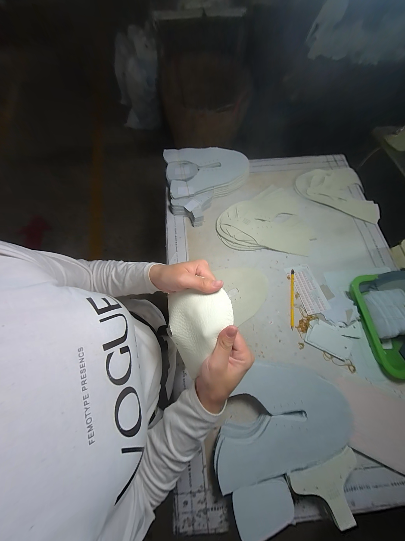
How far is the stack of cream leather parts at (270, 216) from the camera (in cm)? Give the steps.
Opposite edges: (216, 230), (311, 230)
Physical size parallel to the image plane ~ 31.5 cm
Size in the image = 311 - 216 = 95 px
Focal length ~ 170 px
Distance from the camera = focal length * physical size / size in the image = 170 * 31.5 / 95 = 56.4 cm
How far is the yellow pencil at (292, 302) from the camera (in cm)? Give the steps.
Opposite edges: (292, 269), (292, 329)
Physical size parallel to the image plane ~ 17.7 cm
Size in the image = 329 - 269 = 60 px
Distance from the camera = focal length * physical size / size in the image = 170 * 17.7 / 60 = 50.1 cm
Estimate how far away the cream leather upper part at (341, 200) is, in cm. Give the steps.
Opposite edges: (295, 180), (379, 214)
Physical size parallel to the image plane ~ 32.7 cm
Size in the image = sqrt((379 - 295)**2 + (214 - 180)**2) = 91 px
Distance from the camera = focal length * physical size / size in the image = 170 * 32.7 / 91 = 61.1 cm
